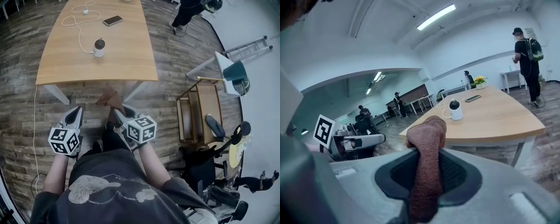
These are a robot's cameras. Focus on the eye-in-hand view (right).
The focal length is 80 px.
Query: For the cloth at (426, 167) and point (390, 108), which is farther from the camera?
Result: point (390, 108)
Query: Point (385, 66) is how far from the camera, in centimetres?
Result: about 216.1 centimetres
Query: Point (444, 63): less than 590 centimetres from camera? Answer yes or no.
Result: yes
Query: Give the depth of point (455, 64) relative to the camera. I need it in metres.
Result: about 2.649 metres
